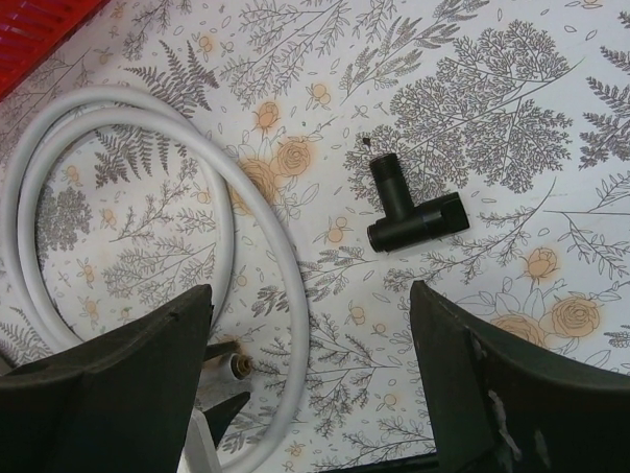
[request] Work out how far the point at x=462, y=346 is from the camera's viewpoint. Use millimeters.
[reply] 95 millimeters.
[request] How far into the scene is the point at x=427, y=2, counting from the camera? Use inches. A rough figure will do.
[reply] 11 inches.
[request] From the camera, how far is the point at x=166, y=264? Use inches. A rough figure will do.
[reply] 14 inches.
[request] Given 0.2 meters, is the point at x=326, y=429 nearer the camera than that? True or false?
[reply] False.
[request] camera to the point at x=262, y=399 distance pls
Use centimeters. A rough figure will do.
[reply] 34 centimeters.
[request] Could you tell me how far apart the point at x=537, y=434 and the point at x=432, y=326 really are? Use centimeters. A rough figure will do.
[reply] 6 centimeters.
